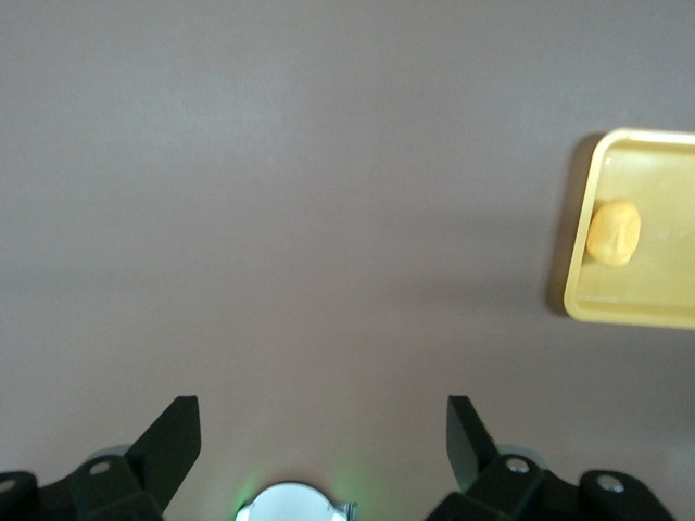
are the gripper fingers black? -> yes, they're both black.
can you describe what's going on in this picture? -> a plain grey surface fills most of the view, with a yellow tray holding a smooth yellowish lump over on the right. two black gripper fingers poke in from the bottom corners, and a rounded white object with a faint green glow around it sits between them at the bottom edge.
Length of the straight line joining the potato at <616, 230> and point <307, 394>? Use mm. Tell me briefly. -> Around 496mm.
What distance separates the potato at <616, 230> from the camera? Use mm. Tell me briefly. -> The depth is 553mm.
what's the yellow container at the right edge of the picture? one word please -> tray
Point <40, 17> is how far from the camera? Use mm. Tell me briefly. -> It's 545mm away.
